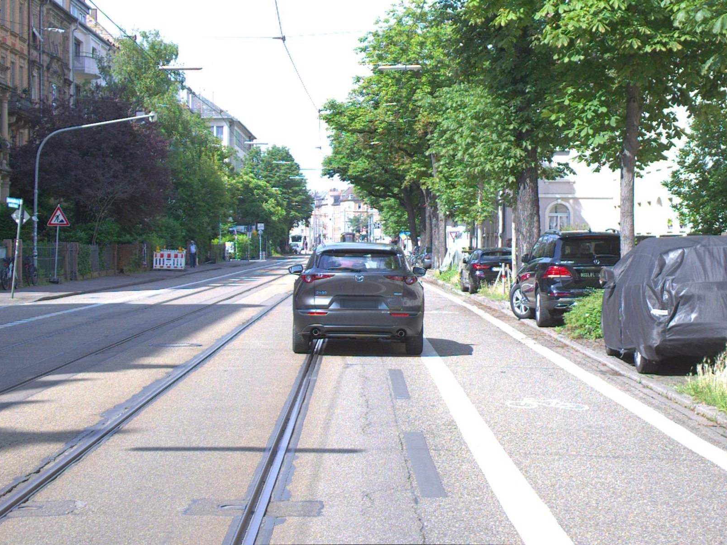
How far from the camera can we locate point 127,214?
7354 centimetres

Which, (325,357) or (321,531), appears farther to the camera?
(325,357)

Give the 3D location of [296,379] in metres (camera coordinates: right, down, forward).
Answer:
(-0.73, 1.17, 17.13)

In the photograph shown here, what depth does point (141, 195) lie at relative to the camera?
72.9 m

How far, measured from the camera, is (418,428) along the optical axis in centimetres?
1294

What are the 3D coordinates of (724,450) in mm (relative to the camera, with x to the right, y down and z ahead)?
(2850, 1396, 12281)

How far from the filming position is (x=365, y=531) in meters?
8.28

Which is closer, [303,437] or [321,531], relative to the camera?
[321,531]

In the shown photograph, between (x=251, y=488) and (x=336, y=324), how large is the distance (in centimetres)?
1053

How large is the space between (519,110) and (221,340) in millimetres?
14933

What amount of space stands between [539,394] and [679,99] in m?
11.8

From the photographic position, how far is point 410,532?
8.18 metres

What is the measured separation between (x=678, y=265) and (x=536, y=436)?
21.4ft

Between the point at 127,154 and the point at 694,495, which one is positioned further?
the point at 127,154

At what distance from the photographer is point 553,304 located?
93.9 ft

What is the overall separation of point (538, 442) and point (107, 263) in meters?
57.3

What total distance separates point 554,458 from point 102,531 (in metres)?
4.21

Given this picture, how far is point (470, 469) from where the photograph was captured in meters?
10.6

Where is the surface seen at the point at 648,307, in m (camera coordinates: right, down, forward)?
(3.50, 0.43, 19.11)

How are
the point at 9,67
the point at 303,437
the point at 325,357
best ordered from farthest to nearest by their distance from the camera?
the point at 9,67
the point at 325,357
the point at 303,437

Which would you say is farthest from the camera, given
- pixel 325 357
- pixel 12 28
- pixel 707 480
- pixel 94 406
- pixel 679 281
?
pixel 12 28

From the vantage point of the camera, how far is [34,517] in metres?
8.74

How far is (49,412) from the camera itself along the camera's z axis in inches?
553
